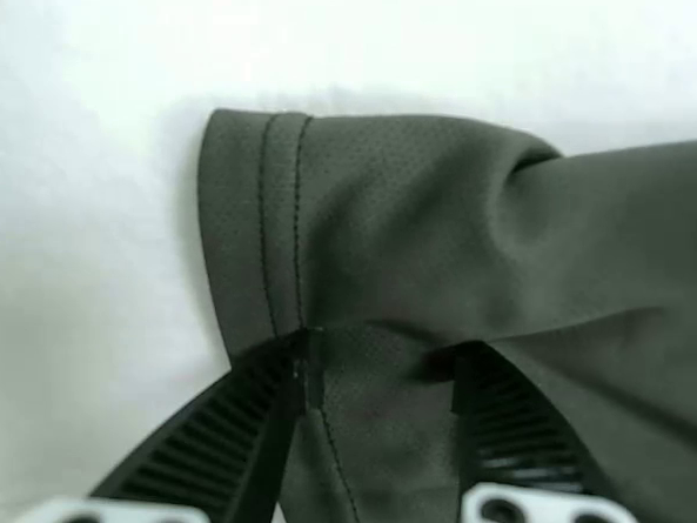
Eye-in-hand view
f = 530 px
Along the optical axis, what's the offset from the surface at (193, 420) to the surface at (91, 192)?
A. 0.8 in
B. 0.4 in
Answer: A. 0.8 in
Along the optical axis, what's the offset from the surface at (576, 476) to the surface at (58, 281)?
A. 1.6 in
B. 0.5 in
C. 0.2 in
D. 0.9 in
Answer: A. 1.6 in
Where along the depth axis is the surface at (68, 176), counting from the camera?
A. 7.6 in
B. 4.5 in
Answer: B. 4.5 in
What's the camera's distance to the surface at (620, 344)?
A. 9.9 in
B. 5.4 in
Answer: B. 5.4 in
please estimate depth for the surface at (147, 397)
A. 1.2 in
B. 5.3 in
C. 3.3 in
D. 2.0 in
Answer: B. 5.3 in
